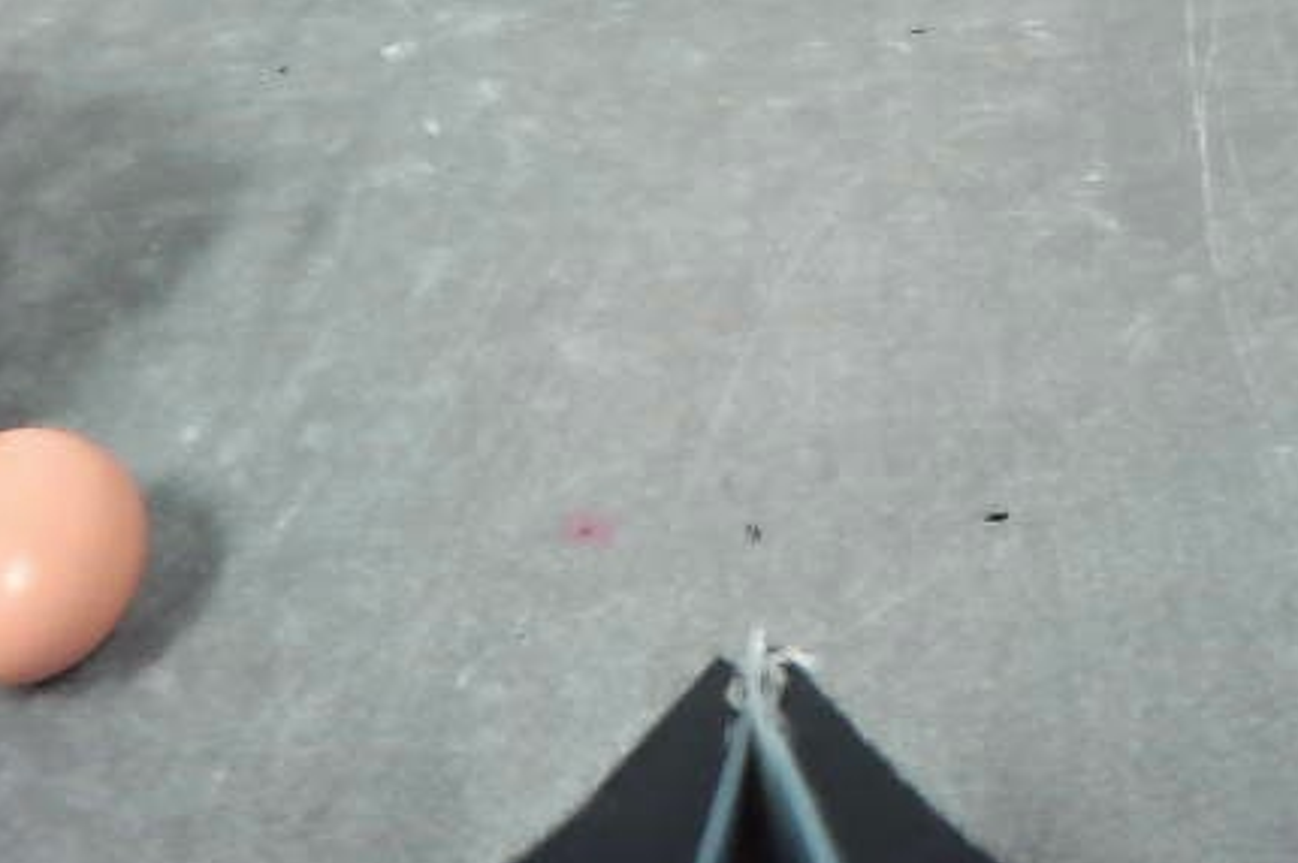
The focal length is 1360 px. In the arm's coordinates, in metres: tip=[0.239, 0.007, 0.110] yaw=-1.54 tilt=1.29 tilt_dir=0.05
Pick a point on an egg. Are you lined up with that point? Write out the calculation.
Egg: at (22, 553)
Where the gripper would land if lowered straight down: below the image
Gap right in the image ≈ -0.139 m
Gap up in the image ≈ 0.095 m
Image right, in the arm's axes = (cos(yaw), sin(yaw)) = (cos(-1.54), sin(-1.54)) = (0.031, -1.000)
Image up, in the arm's axes = (-sin(yaw), cos(yaw)) = (1.000, 0.031)
Move = gap right × image right + gap up × image up = -0.139 × (0.031, -1.000) + 0.095 × (1.000, 0.031) = (0.091, 0.142) m
Goal = tip + move = (0.239, 0.007) + (0.091, 0.142) = (0.330, 0.149) m
Length of the move = √(0.091² + 0.142²) = 0.169 m
Lined up (within 0.02 m)? 0.169 ≥ 0.02, so no
